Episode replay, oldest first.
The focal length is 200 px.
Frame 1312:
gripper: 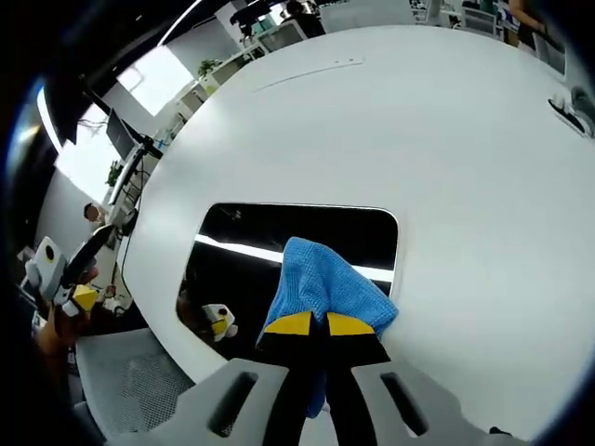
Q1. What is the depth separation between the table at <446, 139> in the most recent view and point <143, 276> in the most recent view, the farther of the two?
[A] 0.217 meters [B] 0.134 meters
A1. B

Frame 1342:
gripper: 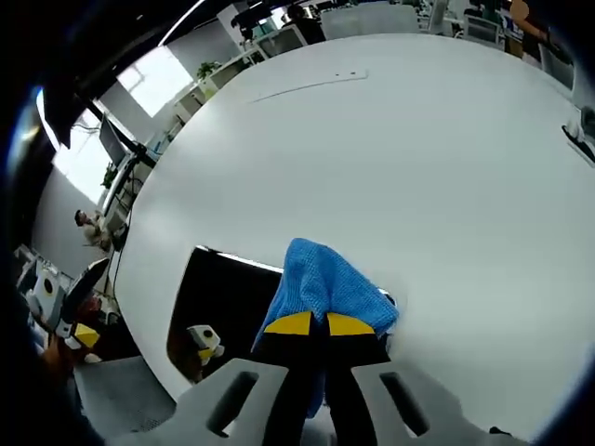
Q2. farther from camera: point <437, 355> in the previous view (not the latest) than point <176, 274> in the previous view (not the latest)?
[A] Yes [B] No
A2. B

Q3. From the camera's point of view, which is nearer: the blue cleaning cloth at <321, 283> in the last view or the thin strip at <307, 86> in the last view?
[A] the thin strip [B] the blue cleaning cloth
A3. B

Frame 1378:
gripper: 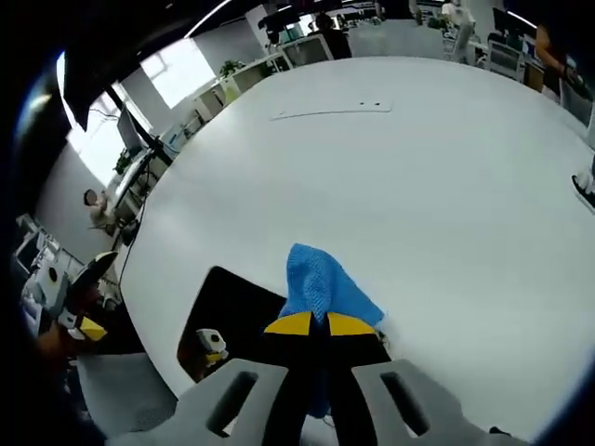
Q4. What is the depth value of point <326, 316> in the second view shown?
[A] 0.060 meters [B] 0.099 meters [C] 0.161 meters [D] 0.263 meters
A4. B

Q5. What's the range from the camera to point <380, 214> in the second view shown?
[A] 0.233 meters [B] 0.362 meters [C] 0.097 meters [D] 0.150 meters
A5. D

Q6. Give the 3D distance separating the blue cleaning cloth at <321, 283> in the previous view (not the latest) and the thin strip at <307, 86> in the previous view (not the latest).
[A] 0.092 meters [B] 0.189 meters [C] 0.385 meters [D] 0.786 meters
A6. C

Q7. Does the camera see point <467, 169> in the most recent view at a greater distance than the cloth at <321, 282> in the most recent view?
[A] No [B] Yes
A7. B

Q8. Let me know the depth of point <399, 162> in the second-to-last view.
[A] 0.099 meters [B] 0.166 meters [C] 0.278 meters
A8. B

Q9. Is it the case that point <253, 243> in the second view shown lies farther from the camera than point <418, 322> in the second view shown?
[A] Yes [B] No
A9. A

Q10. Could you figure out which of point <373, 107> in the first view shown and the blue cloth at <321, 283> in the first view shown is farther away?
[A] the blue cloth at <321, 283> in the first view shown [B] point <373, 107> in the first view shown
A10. B

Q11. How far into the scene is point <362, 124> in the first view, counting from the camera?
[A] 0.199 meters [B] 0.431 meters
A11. A

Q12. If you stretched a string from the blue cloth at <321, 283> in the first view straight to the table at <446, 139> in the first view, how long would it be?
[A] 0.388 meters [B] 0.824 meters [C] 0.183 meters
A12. C

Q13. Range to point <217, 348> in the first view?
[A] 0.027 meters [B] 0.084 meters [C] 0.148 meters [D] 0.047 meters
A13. C

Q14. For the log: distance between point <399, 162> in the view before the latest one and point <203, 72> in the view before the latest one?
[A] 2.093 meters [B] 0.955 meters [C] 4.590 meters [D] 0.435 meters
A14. C

